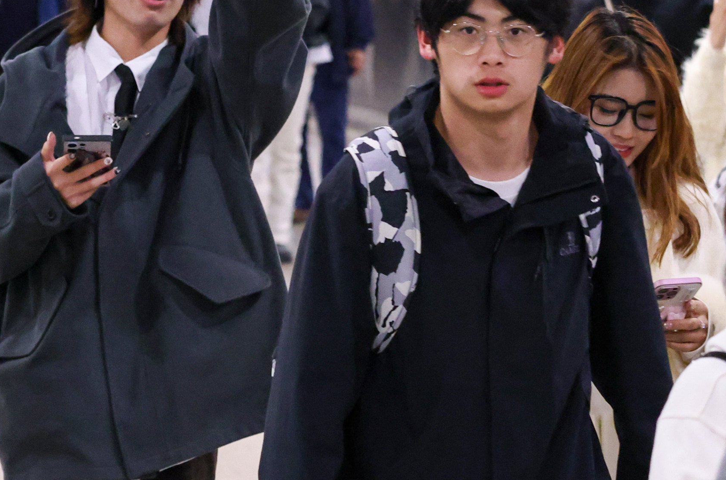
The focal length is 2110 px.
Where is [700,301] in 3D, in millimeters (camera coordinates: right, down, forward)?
(620, 114, 3937)

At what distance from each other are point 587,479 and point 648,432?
0.52ft

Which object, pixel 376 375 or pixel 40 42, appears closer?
pixel 376 375

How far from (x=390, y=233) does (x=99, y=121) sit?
1.01 m

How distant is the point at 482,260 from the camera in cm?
314

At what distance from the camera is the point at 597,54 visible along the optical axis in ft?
13.4

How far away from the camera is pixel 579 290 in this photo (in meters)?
3.21

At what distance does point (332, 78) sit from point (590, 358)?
7482 mm

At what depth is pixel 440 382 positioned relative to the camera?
3124 mm

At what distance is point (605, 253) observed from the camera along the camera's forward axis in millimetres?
3274

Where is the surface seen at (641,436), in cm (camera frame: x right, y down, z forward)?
(44, 31, 334)

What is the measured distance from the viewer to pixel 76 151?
3.60 metres

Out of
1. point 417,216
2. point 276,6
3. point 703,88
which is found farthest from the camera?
point 703,88

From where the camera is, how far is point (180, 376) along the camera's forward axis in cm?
381

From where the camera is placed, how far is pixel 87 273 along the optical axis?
381 cm

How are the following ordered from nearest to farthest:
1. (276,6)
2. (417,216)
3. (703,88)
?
(417,216) → (276,6) → (703,88)

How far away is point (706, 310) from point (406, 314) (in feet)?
3.13

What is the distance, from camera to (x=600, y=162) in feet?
10.7

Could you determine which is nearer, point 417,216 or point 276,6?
point 417,216

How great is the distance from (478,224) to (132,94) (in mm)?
1000

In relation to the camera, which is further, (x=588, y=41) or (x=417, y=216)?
(x=588, y=41)

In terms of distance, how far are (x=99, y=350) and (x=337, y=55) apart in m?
6.75

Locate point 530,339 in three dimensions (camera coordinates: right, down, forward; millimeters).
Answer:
(247, 147, 3136)
